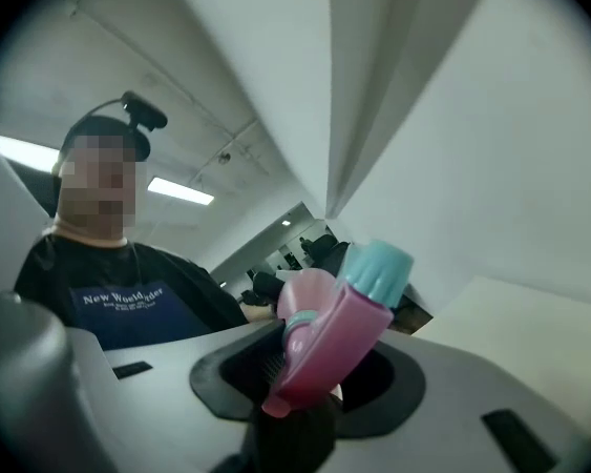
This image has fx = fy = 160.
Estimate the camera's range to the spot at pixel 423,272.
819 millimetres

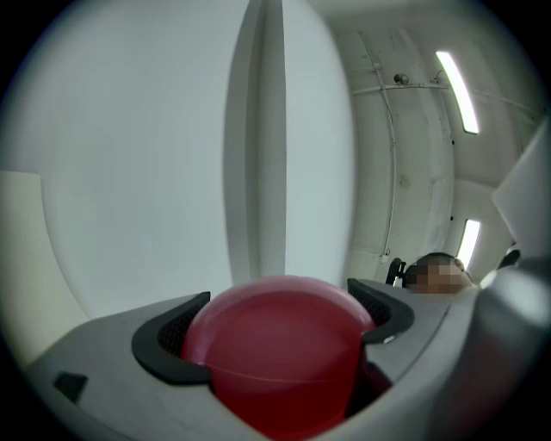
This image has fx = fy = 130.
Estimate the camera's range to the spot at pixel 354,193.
1459 millimetres

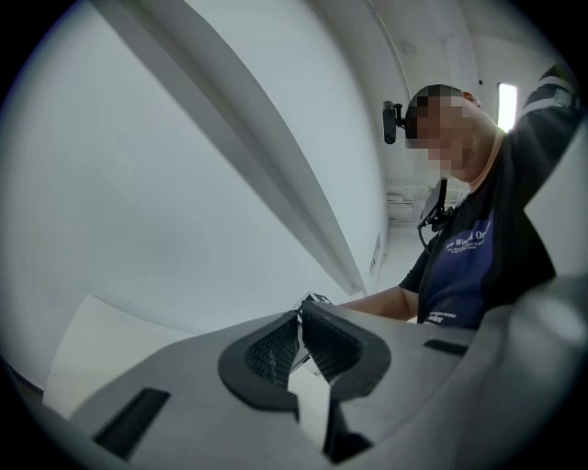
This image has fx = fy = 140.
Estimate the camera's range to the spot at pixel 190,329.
355 millimetres

